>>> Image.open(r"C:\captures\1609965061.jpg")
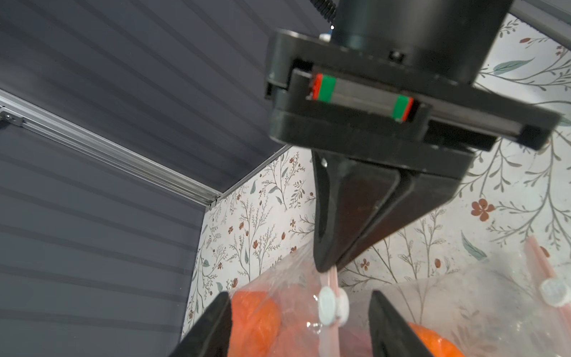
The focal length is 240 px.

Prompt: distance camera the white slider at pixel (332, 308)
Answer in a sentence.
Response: The distance from the camera to the white slider at pixel (332, 308) is 5 in.

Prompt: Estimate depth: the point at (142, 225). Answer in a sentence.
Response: The camera is separated from the point at (142, 225) by 23 in.

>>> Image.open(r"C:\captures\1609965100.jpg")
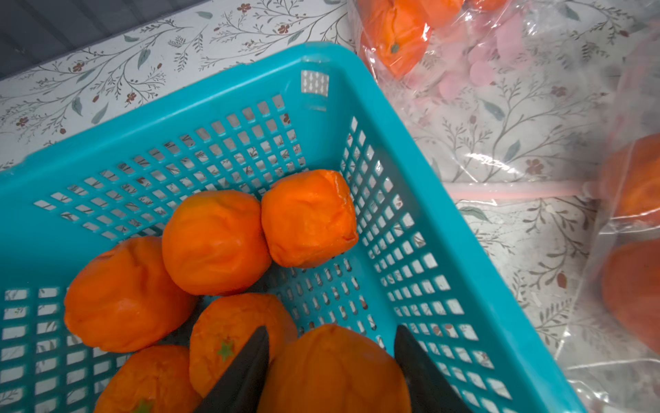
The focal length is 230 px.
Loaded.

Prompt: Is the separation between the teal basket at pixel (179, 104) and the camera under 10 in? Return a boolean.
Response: True

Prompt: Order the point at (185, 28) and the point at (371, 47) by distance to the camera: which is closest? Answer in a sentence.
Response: Comparing the point at (185, 28) with the point at (371, 47), the nearer to the camera is the point at (371, 47).

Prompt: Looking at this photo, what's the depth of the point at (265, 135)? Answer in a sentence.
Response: The point at (265, 135) appears at a camera distance of 6 in.

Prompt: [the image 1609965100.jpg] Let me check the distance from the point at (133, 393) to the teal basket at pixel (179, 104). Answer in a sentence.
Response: The actual distance between the point at (133, 393) and the teal basket at pixel (179, 104) is close to 6 in.

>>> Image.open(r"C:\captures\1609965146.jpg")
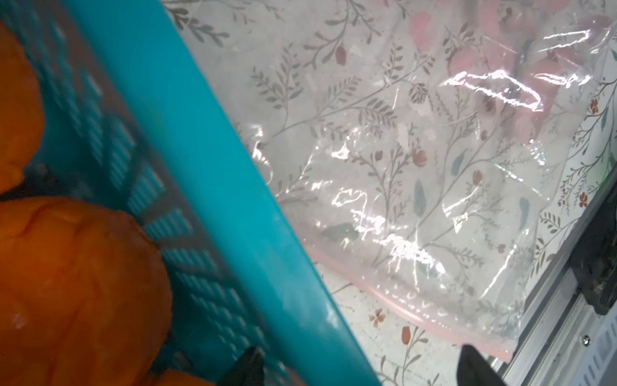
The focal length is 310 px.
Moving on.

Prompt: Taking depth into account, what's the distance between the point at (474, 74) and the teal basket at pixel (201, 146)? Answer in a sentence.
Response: Going straight from the point at (474, 74) to the teal basket at pixel (201, 146) covers 9 in.

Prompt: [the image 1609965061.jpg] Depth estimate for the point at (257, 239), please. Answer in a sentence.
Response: Along the camera's viewing axis, the point at (257, 239) is 18 in out.

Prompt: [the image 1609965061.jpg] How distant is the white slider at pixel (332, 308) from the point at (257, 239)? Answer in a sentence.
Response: The vector from the point at (257, 239) to the white slider at pixel (332, 308) has a length of 14 in.

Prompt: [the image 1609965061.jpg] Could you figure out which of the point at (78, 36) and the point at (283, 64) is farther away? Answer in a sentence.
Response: Measured from the camera, the farther of the point at (78, 36) and the point at (283, 64) is the point at (78, 36).

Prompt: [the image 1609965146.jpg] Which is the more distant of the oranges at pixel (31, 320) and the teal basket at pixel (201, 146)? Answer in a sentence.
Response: From the camera's viewpoint, the farther of the oranges at pixel (31, 320) and the teal basket at pixel (201, 146) is the oranges.

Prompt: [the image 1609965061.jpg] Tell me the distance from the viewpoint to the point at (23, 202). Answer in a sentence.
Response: The distance from the camera to the point at (23, 202) is 18 in.

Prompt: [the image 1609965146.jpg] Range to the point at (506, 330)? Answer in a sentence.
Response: The distance from the camera to the point at (506, 330) is 9 in.

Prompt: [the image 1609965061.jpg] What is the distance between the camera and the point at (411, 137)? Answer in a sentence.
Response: The scene depth at the point at (411, 137) is 3 in.

